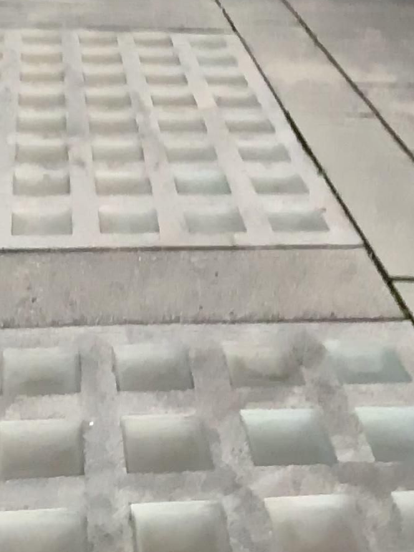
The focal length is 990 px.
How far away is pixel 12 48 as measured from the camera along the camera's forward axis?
442 centimetres

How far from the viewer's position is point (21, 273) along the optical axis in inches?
109

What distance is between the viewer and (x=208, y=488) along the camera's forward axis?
2.13 metres

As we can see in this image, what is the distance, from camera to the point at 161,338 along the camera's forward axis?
2.57m

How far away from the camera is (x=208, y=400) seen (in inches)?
93.7

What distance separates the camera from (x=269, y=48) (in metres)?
4.68

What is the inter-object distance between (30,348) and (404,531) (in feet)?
3.23

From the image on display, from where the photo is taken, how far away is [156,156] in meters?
3.56

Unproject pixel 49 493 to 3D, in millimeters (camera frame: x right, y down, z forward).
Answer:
(-319, 435, 2081)

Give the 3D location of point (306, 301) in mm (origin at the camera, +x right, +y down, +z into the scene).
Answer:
(275, 69, 2777)

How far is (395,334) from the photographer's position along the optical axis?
267cm

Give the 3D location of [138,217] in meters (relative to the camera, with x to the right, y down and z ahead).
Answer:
(-0.22, -0.18, 3.13)

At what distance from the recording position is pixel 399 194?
3.43m
